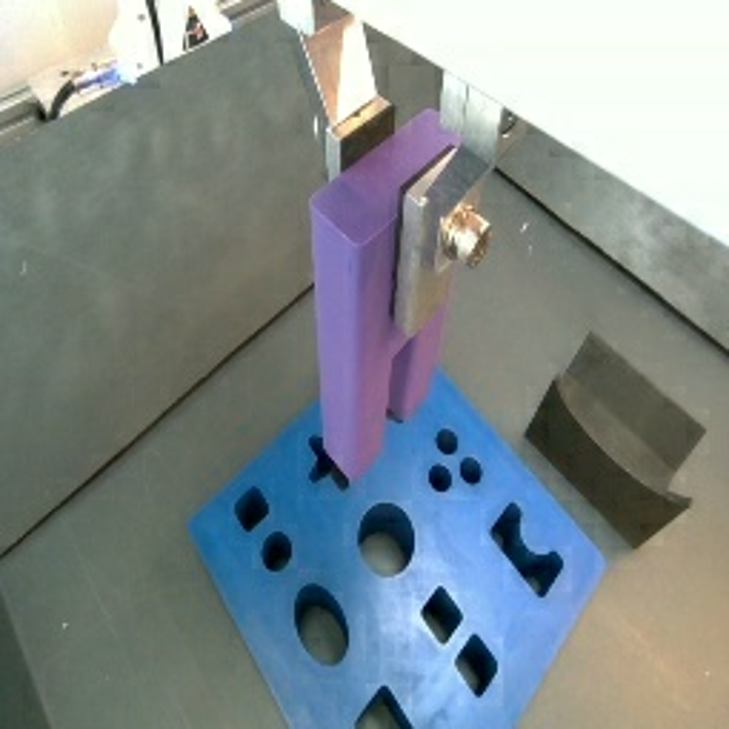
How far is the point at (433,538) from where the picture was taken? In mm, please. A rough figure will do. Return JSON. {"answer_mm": 339}
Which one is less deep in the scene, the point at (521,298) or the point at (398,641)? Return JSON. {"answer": "point at (398,641)"}
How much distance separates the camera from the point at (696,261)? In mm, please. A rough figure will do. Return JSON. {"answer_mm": 494}
